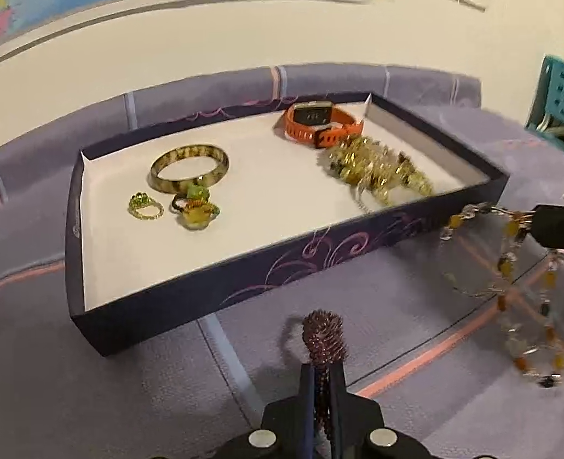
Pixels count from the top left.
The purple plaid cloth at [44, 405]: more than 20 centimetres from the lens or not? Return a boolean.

False

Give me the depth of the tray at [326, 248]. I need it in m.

0.168 metres

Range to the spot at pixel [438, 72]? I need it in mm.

482 millimetres

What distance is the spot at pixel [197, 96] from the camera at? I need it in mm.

341 millimetres

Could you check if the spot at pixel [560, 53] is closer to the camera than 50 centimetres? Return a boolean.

False

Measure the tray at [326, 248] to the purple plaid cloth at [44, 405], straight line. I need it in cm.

16.3 centimetres

